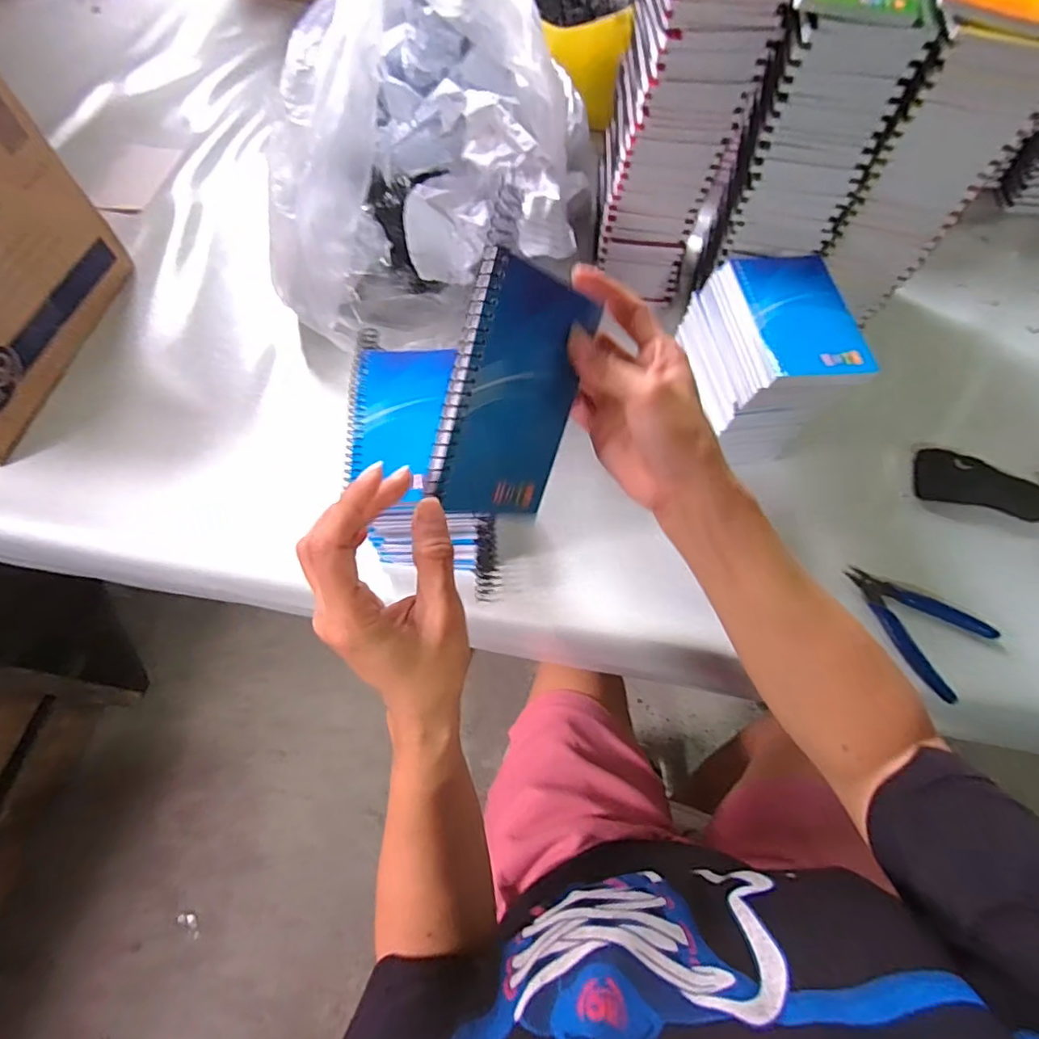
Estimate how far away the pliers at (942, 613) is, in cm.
46.1
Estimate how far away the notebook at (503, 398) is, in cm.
28.5
